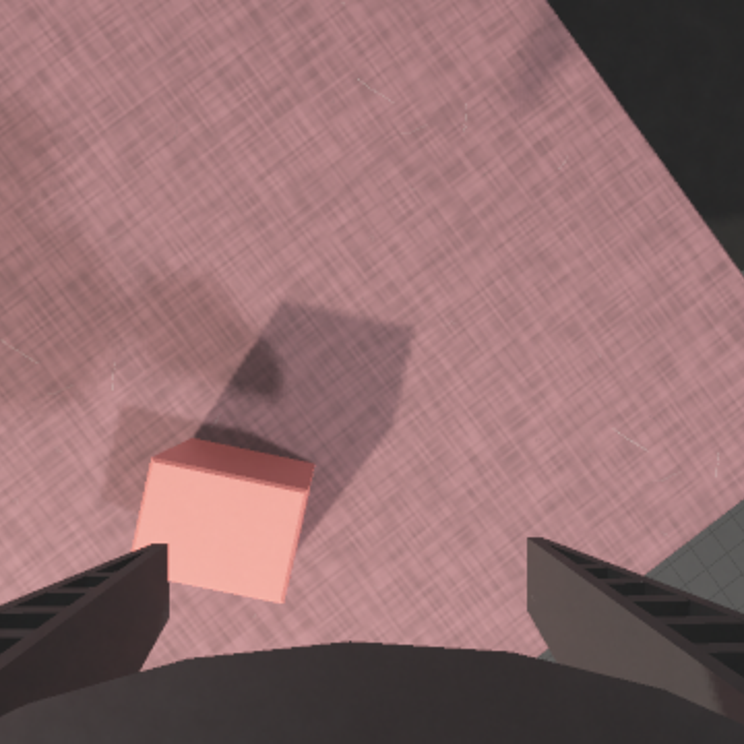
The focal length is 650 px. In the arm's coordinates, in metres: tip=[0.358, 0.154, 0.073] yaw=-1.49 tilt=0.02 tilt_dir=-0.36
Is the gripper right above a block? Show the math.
Block: at (226, 517)
Going straight down, the gripper lands at: (345, 466)
Gap right in the image ≈ -0.047 m
Gap up in the image ≈ -0.008 m
Image right, in the arm's axes = (cos(yaw), sin(yaw)) = (cos(-1.49), sin(-1.49)) = (0.081, -0.997)
Image up, in the arm's axes = (-sin(yaw), cos(yaw)) = (0.997, 0.081)
Move = gap right × image right + gap up × image up = -0.047 × (0.081, -0.997) + (-0.008) × (0.997, 0.081) = (-0.012, 0.046) m
Goal = tip + move = (0.358, 0.154) + (-0.012, 0.046) = (0.346, 0.200) m
Distance to move = √((-0.012)² + 0.046²) = 0.048 m
Lined up (within 0.02 m)? 0.048 ≥ 0.02, so no
